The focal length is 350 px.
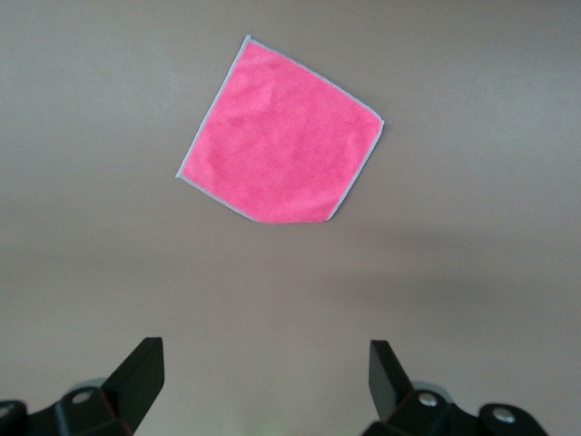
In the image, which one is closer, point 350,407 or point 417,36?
point 417,36

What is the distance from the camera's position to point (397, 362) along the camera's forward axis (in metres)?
0.126

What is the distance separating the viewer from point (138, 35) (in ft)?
1.657

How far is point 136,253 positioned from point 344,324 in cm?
36.4

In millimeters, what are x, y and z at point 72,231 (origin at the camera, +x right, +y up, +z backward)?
(-359, -19, -567)

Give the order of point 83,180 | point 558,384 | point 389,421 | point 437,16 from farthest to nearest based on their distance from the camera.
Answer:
point 558,384 → point 83,180 → point 437,16 → point 389,421

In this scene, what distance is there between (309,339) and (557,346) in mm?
421

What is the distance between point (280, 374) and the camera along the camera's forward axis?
0.613 metres

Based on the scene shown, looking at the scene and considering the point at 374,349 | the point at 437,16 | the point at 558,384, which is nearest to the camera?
the point at 374,349

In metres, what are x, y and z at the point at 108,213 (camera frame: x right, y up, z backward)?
(-0.295, 0.010, -0.560)

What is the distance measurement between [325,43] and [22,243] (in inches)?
22.76

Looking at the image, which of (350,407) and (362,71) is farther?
(350,407)

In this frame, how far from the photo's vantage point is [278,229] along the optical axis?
560mm

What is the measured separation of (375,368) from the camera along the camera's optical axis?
0.453 feet

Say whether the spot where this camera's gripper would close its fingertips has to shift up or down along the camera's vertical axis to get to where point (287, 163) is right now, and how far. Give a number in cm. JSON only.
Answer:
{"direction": "up", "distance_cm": 14.4}

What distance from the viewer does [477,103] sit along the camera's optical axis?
1.689 feet

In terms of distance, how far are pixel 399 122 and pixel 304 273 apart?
0.278 m

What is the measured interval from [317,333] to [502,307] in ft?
1.019

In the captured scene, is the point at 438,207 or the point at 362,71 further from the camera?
the point at 438,207

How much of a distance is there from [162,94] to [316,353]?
0.485m

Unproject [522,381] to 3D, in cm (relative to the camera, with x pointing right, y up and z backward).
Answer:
(39.9, -28.2, -60.4)

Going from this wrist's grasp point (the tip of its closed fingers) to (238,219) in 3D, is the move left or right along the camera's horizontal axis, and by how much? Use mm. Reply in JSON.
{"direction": "left", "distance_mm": 76}

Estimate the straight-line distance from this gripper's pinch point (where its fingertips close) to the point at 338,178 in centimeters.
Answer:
40.5

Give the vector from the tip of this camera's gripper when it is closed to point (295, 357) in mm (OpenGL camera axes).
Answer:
(15, -179, -442)

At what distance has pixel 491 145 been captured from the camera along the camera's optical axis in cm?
52.7

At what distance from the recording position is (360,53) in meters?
0.504

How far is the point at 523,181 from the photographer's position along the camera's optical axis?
0.537m
